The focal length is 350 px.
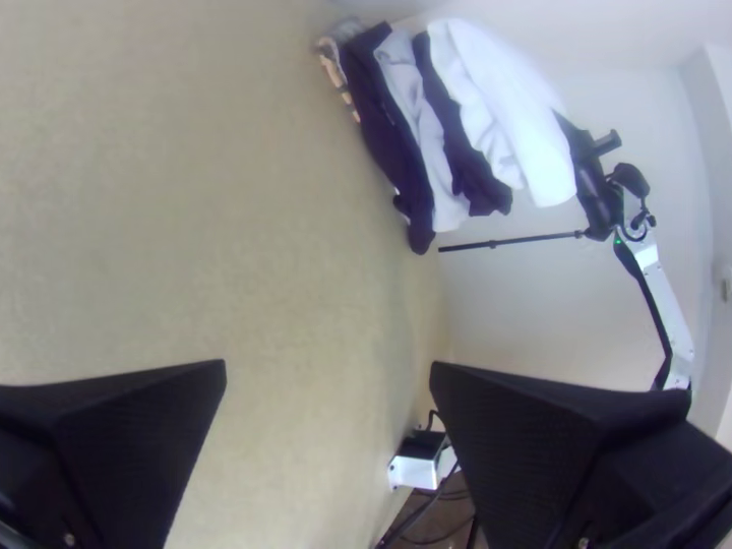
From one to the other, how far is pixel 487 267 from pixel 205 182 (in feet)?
3.676

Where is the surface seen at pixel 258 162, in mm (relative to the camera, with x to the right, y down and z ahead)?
(-86, -93, 269)

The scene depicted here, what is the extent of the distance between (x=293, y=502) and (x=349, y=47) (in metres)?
0.486

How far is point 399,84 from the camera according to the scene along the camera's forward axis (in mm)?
367

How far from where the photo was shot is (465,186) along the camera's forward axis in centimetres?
47.0

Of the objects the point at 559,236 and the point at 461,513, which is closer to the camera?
the point at 461,513

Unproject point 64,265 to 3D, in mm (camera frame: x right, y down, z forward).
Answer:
(-155, -6, 133)

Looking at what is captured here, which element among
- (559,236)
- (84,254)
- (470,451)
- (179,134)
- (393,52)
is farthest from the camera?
(559,236)

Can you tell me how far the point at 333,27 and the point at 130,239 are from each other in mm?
406

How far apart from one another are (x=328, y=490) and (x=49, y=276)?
30.9 cm

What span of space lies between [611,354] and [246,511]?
4.607ft

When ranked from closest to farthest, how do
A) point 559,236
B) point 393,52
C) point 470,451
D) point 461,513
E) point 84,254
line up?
point 470,451 < point 84,254 < point 393,52 < point 461,513 < point 559,236

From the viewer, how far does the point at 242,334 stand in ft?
0.782

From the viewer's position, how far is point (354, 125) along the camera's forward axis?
1.366 feet

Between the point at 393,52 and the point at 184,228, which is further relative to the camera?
the point at 393,52

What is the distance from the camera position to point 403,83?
0.365 meters

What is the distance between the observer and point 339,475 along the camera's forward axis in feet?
1.046

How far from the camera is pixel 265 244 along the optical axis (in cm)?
26.9

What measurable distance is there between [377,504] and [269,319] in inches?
11.83

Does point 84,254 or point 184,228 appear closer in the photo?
point 84,254

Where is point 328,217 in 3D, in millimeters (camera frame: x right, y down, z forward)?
(-37, -58, 347)

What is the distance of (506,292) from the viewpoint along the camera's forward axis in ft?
3.956

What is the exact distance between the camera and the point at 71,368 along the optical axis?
0.129 meters
